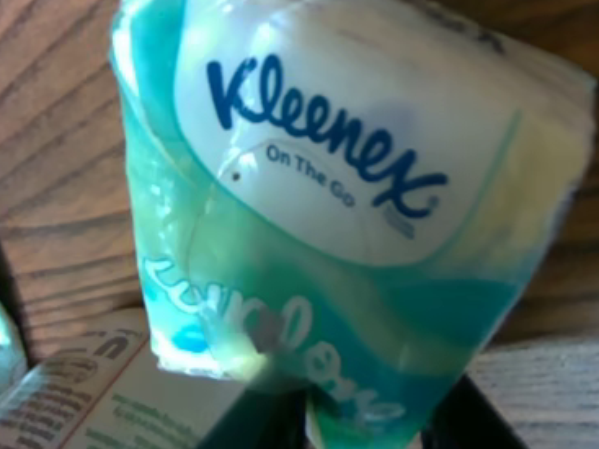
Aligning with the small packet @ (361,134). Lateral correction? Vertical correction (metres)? left: 0.001 and up: 0.051
